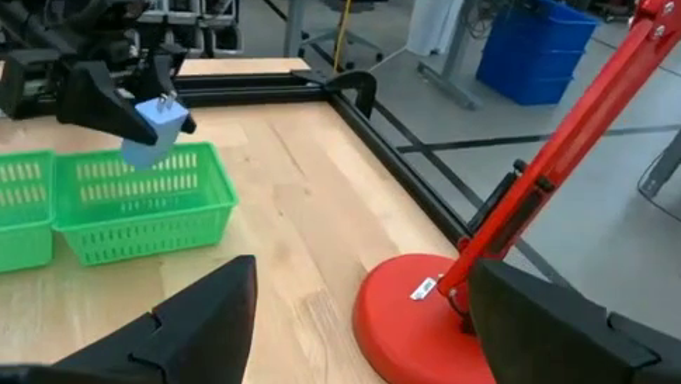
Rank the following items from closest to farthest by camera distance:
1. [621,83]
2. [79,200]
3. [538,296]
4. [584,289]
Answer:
[538,296] → [621,83] → [79,200] → [584,289]

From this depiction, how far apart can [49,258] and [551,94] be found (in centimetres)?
346.0

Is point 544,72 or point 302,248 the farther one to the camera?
point 544,72

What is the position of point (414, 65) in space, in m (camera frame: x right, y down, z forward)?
(0.571, -0.978, 3.544)

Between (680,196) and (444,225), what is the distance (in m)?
2.573

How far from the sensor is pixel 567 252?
191.7 centimetres

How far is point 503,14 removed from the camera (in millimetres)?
3166

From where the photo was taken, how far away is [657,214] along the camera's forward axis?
228.4 cm

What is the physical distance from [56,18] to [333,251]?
31.8 cm

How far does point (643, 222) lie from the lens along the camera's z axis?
7.229 feet

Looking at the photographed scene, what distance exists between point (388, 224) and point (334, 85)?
0.315m

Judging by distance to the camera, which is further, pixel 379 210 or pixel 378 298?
pixel 379 210

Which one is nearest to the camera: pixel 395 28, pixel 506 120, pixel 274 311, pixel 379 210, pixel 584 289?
pixel 274 311

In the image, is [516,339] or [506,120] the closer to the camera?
[516,339]

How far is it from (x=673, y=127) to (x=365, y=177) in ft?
11.696

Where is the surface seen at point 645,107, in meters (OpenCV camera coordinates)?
(2.323, -0.643, 3.557)

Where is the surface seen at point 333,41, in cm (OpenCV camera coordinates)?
(-5.6, -111.0, 335.2)

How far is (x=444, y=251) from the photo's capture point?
49.5 centimetres

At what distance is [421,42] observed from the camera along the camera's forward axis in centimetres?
361.8

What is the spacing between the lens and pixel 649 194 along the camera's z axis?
2.417 m

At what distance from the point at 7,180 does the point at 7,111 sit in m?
0.134

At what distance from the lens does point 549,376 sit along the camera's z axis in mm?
75

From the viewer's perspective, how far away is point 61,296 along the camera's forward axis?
0.363 meters
